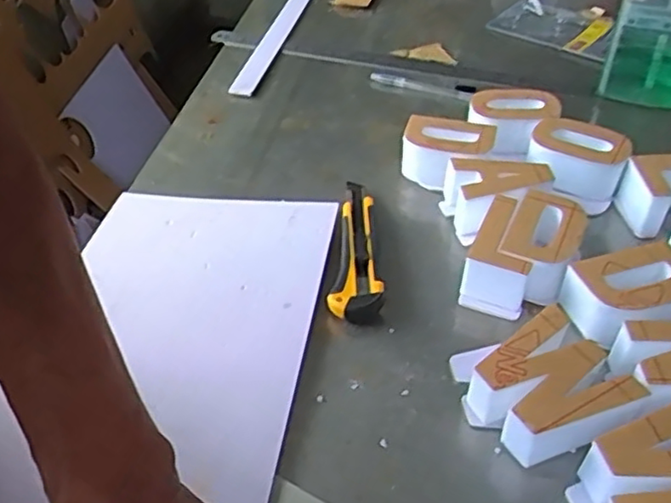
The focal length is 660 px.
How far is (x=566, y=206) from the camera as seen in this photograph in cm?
55.3

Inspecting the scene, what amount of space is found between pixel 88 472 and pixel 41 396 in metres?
0.038

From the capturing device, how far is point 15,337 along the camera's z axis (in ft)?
0.906

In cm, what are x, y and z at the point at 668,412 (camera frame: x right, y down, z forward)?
(20.1, 9.7, 41.1)

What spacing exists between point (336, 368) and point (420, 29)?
541 millimetres

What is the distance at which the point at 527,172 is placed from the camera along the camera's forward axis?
0.582 meters

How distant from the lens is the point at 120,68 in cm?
172.6

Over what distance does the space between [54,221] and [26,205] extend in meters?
0.014

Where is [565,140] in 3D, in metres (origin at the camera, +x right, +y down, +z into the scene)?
(0.209, -0.101, 0.617)

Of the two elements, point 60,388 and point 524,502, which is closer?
point 60,388

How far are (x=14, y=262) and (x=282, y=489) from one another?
230mm

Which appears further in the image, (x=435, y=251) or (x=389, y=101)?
(x=389, y=101)

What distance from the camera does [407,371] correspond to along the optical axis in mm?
487

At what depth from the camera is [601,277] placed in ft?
1.624

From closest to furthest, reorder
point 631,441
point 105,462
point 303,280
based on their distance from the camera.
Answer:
point 105,462 → point 631,441 → point 303,280

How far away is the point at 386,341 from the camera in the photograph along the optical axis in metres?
0.510

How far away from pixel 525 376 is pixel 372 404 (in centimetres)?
10.8

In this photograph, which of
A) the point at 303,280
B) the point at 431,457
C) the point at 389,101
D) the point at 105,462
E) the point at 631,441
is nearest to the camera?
the point at 105,462

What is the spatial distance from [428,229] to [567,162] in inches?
5.51

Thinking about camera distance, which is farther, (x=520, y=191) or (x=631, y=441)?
(x=520, y=191)

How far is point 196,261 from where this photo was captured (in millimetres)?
578

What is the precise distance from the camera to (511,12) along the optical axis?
90.5 cm

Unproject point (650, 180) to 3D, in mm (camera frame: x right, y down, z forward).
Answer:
(282, -64, 611)
